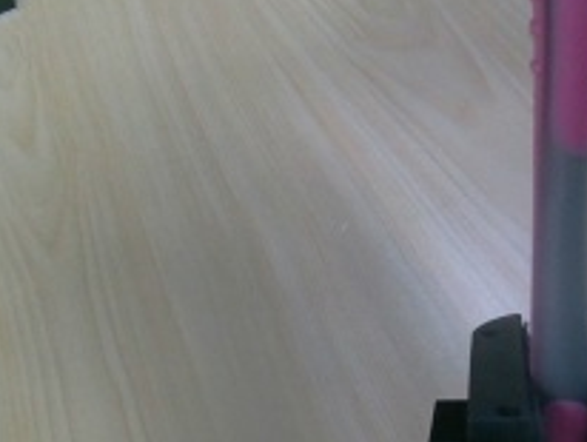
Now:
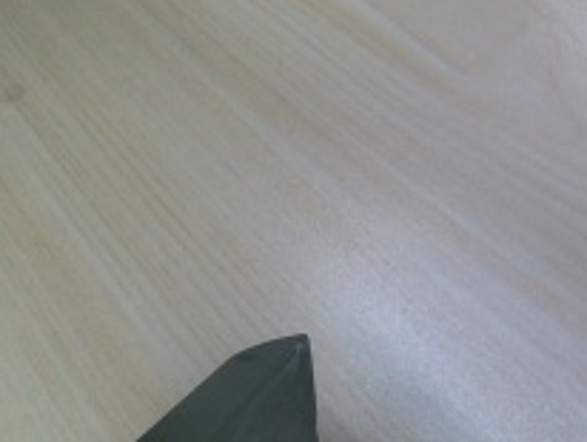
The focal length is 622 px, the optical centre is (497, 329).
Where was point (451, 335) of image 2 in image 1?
out of view
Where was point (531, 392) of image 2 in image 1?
out of view
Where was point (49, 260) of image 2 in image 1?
out of view
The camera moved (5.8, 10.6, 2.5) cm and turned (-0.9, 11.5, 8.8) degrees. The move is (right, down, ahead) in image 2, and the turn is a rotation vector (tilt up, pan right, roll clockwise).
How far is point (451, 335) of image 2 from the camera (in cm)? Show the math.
Same point in image 1: out of view, so can't triangulate
Estimated depth ≈ 11.6 cm
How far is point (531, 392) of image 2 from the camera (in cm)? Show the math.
Same point in image 1: out of view, so can't triangulate
Estimated depth ≈ 11.0 cm
